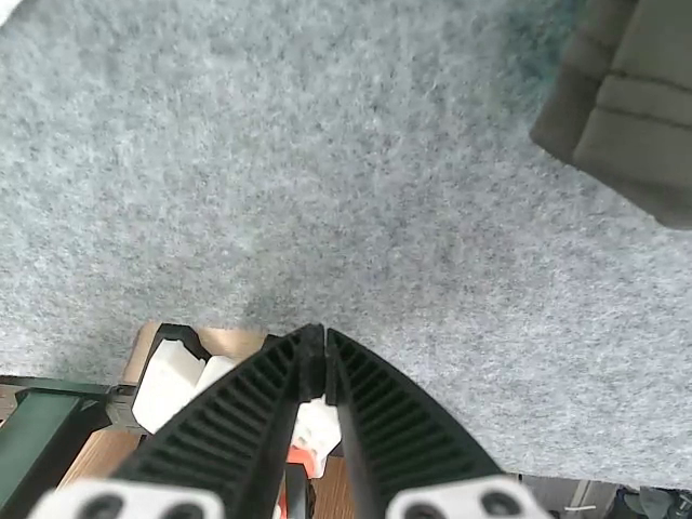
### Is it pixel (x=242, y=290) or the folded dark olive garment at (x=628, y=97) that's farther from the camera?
Pixel (x=242, y=290) is the more distant one.

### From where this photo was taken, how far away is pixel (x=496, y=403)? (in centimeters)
It's roughly 23.2 centimeters from the lens.

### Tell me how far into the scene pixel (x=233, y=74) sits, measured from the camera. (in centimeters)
Depth: 15.7 centimeters.

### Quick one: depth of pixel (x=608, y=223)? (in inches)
Depth: 6.7 inches.

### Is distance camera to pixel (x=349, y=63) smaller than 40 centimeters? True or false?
true

